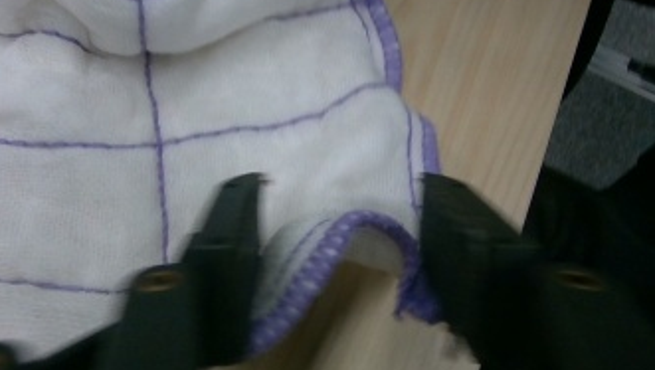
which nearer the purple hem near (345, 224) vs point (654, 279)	the purple hem near (345, 224)
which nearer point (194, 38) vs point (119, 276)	point (119, 276)
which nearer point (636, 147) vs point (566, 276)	point (566, 276)
